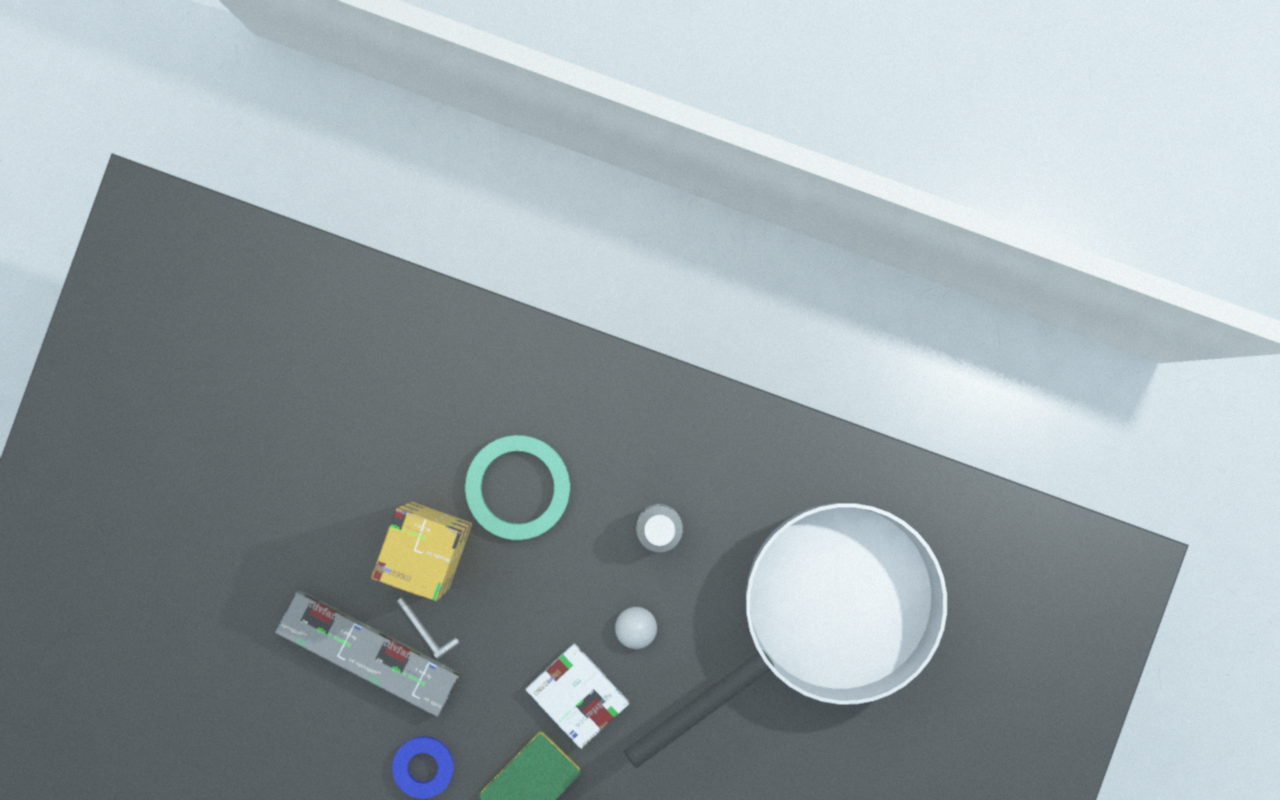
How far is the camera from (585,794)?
345.5 cm

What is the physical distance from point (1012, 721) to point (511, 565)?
21.32 inches

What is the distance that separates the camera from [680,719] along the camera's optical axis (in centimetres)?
332.2

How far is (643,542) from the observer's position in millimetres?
3380

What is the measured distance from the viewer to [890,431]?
13.754 feet

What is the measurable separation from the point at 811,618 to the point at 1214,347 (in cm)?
55.1

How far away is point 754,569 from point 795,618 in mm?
133

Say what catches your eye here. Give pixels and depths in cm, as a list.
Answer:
- bottle (659,528): 335.3 cm

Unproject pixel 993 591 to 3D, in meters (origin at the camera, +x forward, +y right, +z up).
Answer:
(3.456, 0.365, -0.198)

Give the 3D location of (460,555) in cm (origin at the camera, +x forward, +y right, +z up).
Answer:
(344.4, -18.5, -16.0)

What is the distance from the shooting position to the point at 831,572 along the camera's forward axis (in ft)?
11.324

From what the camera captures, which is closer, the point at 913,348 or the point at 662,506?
the point at 662,506

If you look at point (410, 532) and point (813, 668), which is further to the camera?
point (813, 668)

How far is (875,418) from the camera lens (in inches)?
165.05

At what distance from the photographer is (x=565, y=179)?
419.3 centimetres

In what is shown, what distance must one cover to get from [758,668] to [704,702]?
64 mm

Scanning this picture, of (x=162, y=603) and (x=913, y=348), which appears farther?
(x=913, y=348)

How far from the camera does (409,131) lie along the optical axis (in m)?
4.193
